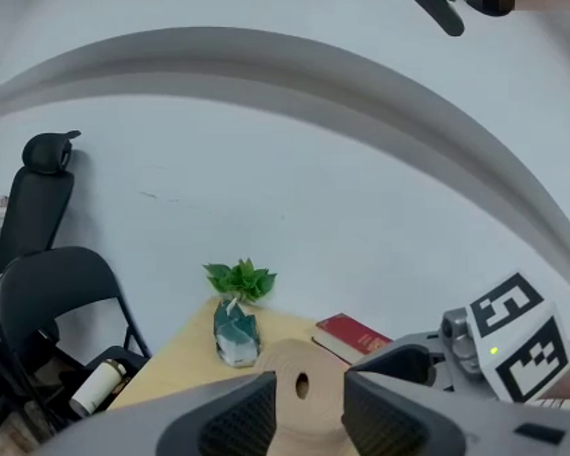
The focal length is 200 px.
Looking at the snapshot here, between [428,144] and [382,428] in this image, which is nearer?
[382,428]

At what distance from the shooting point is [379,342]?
45.9 cm

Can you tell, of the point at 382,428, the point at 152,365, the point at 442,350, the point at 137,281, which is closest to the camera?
the point at 382,428

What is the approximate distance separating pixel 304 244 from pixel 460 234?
1.876 feet

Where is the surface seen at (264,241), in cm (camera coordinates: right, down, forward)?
(-6.4, 4.0, 62.4)

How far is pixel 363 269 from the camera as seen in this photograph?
60.5 centimetres

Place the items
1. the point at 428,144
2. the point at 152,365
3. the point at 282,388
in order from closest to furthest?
the point at 282,388, the point at 152,365, the point at 428,144

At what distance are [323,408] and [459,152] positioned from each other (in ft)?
2.82

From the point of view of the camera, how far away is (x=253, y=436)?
7.0 cm

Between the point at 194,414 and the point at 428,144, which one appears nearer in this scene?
the point at 194,414

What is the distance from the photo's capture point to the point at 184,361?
312 mm

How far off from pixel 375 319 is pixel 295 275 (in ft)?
1.07

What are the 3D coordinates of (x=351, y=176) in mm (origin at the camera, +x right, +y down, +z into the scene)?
(198, -161, 603)

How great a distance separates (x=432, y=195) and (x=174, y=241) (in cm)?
86.7

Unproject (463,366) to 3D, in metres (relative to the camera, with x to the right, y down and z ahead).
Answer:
(0.133, 0.099, 0.093)

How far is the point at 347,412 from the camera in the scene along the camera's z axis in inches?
3.13

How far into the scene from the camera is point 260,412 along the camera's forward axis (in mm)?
79

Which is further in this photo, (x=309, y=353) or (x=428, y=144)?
(x=428, y=144)

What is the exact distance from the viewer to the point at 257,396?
79 mm

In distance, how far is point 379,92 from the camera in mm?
538

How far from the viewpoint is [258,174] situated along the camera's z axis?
622mm

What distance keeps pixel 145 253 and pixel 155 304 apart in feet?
0.61

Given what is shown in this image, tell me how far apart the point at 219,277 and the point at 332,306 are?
370 mm
